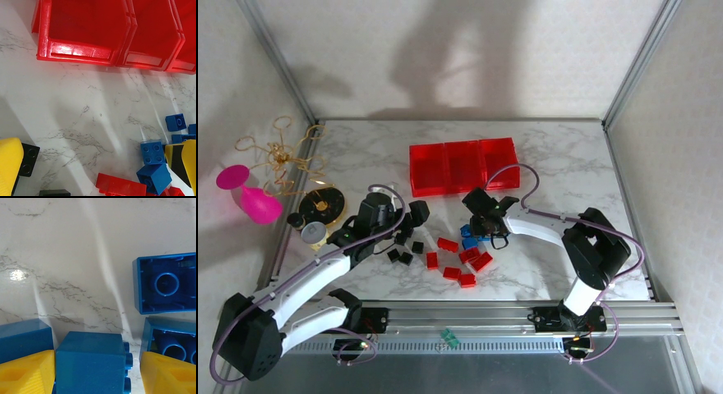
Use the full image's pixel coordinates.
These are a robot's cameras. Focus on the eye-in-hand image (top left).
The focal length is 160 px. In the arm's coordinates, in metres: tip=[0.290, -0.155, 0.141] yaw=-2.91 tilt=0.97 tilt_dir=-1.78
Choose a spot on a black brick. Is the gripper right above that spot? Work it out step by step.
Black brick: pixel (28, 160)
Spot straight below the gripper: (47, 147)
Gap right in the picture ≈ -0.024 m
Gap up in the picture ≈ -0.014 m
Picture right, in the arm's axes = (cos(yaw), sin(yaw)) = (cos(-2.91), sin(-2.91)) = (-0.973, -0.230)
Picture up, in the arm's axes = (-sin(yaw), cos(yaw)) = (0.230, -0.973)
Move = gap right × picture right + gap up × picture up = -0.024 × (-0.973, -0.230) + (-0.014) × (0.230, -0.973) = (0.020, 0.019) m
Goal = tip + move = (0.290, -0.155) + (0.020, 0.019) = (0.310, -0.136) m
Length of the move = √(0.020² + 0.019²) = 0.028 m
Lined up (within 0.02 m)? 0.028 ≥ 0.02, so no
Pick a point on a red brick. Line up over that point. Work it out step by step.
Red brick: pixel (121, 186)
Spot straight below the gripper: (47, 147)
Gap right in the picture ≈ 0.091 m
Gap up in the picture ≈ -0.045 m
Picture right, in the arm's axes = (cos(yaw), sin(yaw)) = (cos(-2.91), sin(-2.91)) = (-0.973, -0.230)
Picture up, in the arm's axes = (-sin(yaw), cos(yaw)) = (0.230, -0.973)
Move = gap right × picture right + gap up × picture up = 0.091 × (-0.973, -0.230) + (-0.045) × (0.230, -0.973) = (-0.099, 0.023) m
Goal = tip + move = (0.290, -0.155) + (-0.099, 0.023) = (0.191, -0.132) m
Length of the move = √((-0.099)² + 0.023²) = 0.102 m
Already lined up (within 0.02 m)? 0.102 ≥ 0.02, so no
